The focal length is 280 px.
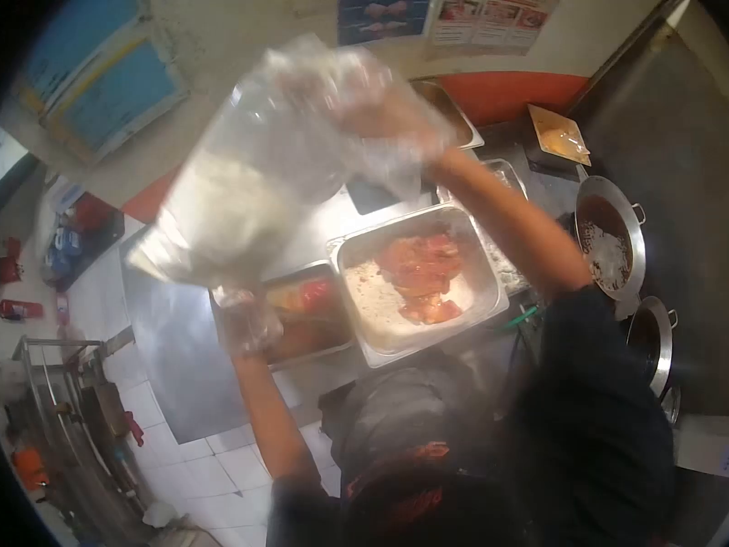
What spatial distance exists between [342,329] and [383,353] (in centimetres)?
13.0

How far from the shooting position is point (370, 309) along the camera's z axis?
2.179 feet

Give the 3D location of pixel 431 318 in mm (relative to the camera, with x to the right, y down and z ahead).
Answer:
(150, 101, 614)

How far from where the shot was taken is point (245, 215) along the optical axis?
212mm

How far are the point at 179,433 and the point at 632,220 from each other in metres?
1.730

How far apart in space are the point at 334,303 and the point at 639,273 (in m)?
1.172

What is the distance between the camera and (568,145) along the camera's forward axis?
951 millimetres

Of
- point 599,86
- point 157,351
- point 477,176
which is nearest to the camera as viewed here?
point 477,176

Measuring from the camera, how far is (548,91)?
772mm

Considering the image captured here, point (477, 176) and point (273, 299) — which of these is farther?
point (273, 299)

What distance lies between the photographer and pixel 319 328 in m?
0.624

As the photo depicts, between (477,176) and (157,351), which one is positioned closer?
(477,176)

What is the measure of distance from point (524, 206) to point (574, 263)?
9.0cm

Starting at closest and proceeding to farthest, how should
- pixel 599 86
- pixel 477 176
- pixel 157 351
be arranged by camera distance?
pixel 477 176
pixel 157 351
pixel 599 86

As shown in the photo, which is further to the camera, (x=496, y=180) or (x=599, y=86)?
(x=599, y=86)

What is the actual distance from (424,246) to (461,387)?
33.4 centimetres

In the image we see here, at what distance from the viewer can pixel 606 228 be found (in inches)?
29.87

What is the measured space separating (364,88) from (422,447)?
31.0 cm

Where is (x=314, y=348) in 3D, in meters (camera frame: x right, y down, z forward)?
(-0.121, 0.178, 0.641)

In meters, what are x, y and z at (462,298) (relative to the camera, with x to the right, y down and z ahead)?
(0.239, 0.061, 0.652)

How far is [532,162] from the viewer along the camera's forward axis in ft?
3.311

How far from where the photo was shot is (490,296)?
60.4 centimetres

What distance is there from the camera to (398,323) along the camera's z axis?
64.4 cm
